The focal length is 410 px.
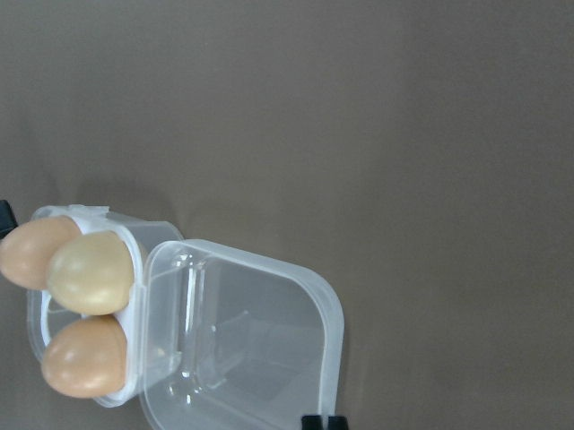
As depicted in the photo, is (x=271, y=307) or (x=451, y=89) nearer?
(x=451, y=89)

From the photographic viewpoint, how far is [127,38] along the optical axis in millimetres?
246

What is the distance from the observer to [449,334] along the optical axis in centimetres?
16.1

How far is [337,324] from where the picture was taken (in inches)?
7.22

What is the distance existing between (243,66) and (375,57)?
68 mm

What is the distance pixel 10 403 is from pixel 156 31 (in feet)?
1.151

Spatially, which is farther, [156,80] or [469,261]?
[156,80]

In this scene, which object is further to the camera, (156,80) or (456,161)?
(156,80)

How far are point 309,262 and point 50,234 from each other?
0.458 feet

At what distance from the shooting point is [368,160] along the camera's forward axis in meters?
0.173

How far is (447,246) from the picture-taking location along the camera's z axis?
15.9 cm

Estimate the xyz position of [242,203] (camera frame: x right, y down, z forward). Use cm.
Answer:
(-2.3, -0.5, 21.0)

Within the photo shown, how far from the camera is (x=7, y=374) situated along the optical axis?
366 millimetres

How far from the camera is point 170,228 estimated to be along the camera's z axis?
0.753ft

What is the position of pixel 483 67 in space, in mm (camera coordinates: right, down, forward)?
(70, -52, 148)

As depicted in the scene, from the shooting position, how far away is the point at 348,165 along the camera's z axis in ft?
0.584

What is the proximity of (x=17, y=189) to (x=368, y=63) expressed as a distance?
0.299m

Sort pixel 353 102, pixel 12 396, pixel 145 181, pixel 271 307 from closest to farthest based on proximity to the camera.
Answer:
1. pixel 353 102
2. pixel 271 307
3. pixel 145 181
4. pixel 12 396

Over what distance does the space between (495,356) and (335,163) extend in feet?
0.319

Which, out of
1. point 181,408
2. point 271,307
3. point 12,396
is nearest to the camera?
point 271,307

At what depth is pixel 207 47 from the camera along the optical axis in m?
0.214

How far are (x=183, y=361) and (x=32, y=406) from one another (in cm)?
20.8

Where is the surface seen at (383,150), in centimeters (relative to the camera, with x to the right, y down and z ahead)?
(3.9, -2.6, 16.9)
